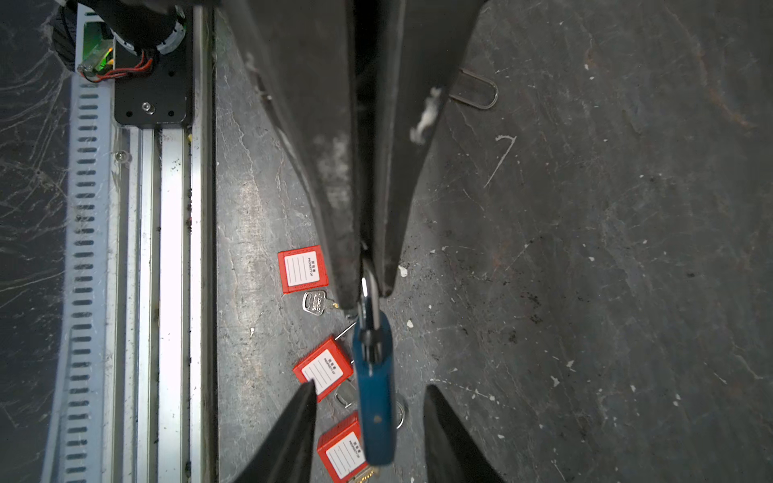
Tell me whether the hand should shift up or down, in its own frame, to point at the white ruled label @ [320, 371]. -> down
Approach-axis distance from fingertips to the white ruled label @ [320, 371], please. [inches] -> approx. 4.6 in
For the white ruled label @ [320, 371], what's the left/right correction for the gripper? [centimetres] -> left 4.4 cm
